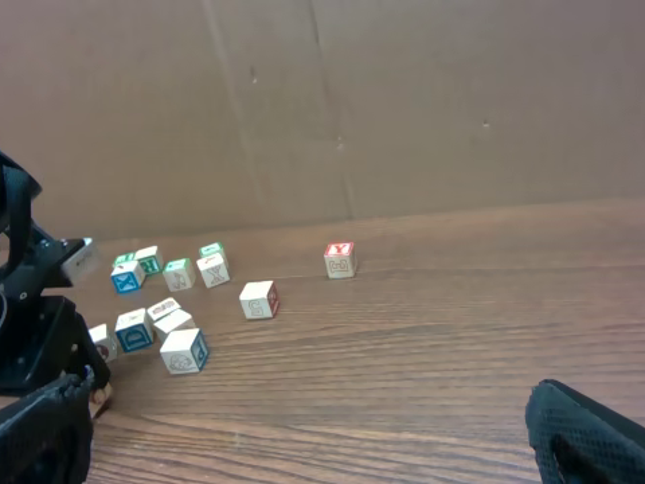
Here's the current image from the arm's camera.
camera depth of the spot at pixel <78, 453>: 90 millimetres.
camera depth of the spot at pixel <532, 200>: 576 millimetres.
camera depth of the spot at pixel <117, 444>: 345 millimetres.
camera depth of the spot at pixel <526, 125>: 536 millimetres.
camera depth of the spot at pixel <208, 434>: 334 millimetres.
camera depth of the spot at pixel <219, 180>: 691 millimetres.
